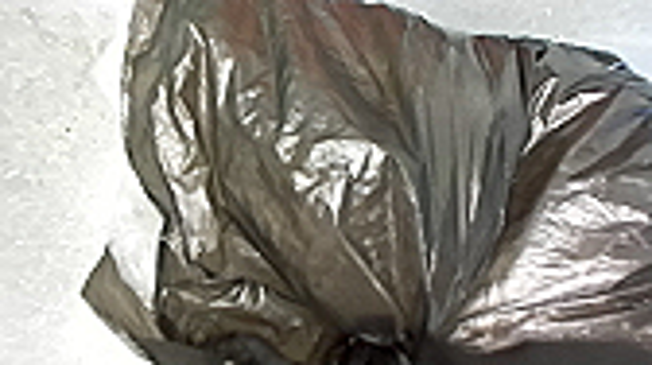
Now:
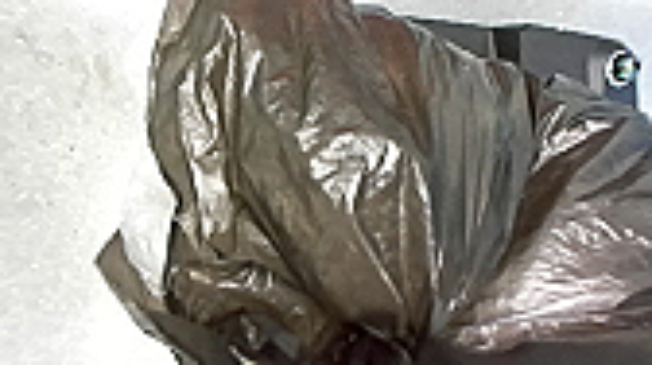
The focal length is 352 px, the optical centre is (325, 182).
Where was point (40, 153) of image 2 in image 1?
[35, 132]
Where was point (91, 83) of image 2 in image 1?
[93, 66]
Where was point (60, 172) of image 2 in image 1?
[53, 152]
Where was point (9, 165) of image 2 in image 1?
[3, 141]
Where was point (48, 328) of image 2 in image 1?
[26, 310]
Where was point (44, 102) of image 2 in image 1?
[45, 82]
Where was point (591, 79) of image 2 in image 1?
hidden
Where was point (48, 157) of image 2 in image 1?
[43, 136]
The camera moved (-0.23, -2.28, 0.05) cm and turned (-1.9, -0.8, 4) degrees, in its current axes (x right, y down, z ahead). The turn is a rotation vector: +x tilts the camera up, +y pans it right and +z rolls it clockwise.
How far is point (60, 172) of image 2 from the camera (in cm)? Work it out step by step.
In image 1: (53, 152)
Lens distortion: small
With the camera's turn undone = (53, 152) rotated by (1.9, 0.8, -4) degrees = (58, 159)
Shift in y = 159 - 172 = -13 px
Pixels from centre = 159 - 182 = -23 px
Depth = (focal length · move down - pixels from centre · move ahead) / shift = (352 · (-2.28) - (-23) · 0.05) / (-13) = (-802.56 - (-1.15)) / (-13) = -801.41 / (-13) = 61.6 cm
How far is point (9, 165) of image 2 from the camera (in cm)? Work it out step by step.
In image 1: (3, 141)
Lens distortion: small
With the camera's turn undone = (3, 141) rotated by (1.9, 0.8, -4) degrees = (8, 152)
Shift in y = 152 - 165 = -13 px
Pixels from centre = 152 - 182 = -30 px
Depth = (focal length · move down - pixels from centre · move ahead) / shift = (352 · (-2.28) - (-30) · 0.05) / (-13) = (-802.56 - (-1.5)) / (-13) = -801.06 / (-13) = 61.6 cm
